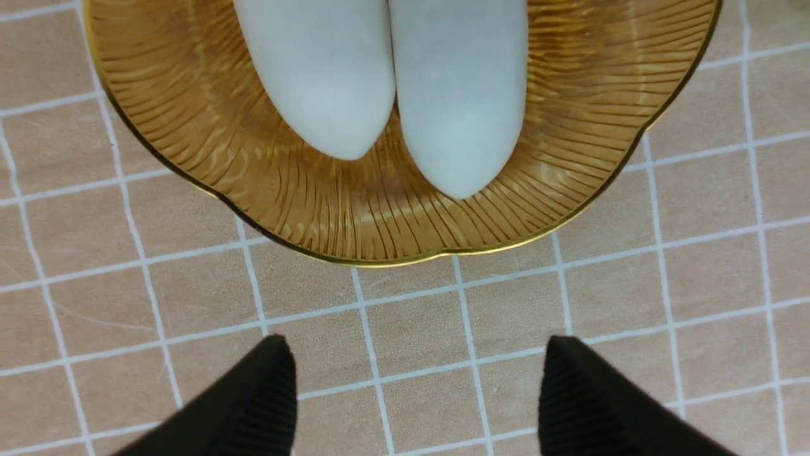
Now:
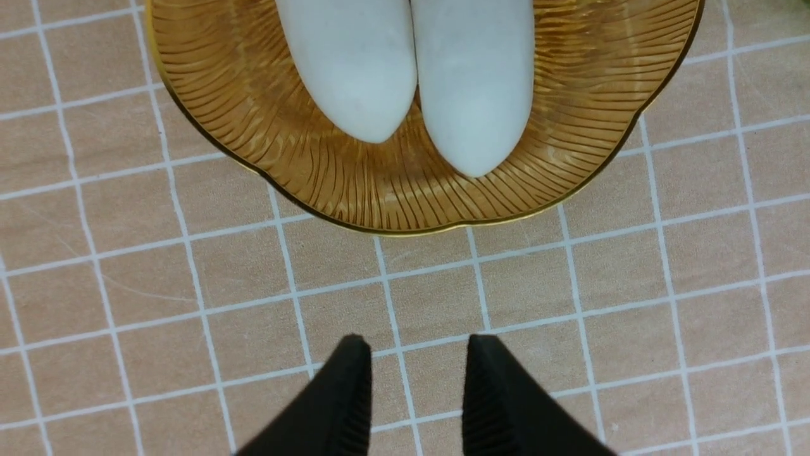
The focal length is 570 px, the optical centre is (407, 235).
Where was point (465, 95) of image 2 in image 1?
[448, 113]
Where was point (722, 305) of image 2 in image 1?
[726, 333]
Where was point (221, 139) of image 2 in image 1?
[175, 158]
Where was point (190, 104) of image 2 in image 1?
[138, 119]
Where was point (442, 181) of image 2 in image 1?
[423, 200]
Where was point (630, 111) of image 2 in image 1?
[633, 128]
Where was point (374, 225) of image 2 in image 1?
[348, 254]
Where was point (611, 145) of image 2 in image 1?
[611, 167]
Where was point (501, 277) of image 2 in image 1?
[488, 304]
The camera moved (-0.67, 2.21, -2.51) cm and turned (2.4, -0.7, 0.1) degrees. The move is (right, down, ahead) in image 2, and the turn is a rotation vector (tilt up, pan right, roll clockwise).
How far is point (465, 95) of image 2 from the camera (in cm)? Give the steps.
Match in image 1: (448, 113)
Lens distortion: small
With the camera's turn undone = (448, 113) rotated by (-2.4, 0.7, -0.1) degrees = (454, 138)
Parallax in y = 138 − 95 = 43 px
Pixels from centre = 138 − 235 = -97 px
Depth = (focal length × move down − pixels from centre × move ahead) / parallax = (570 × 2.21 − (-97) × (-2.51)) / 43 = (1259.7 − 243.47) / 43 = 1016.23 / 43 = 23.6 cm
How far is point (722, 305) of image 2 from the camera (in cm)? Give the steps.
Match in image 1: (726, 333)
Lens distortion: small
With the camera's turn undone = (726, 333) rotated by (-2.4, 0.7, -0.1) degrees = (738, 358)
Parallax in y = 358 − 305 = 53 px
Pixels from centre = 358 − 235 = 123 px
Depth = (focal length × move down − pixels from centre × move ahead) / parallax = (570 × 2.21 − 123 × (-2.51)) / 53 = (1259.7 − (-308.73)) / 53 = 1568.43 / 53 = 29.6 cm
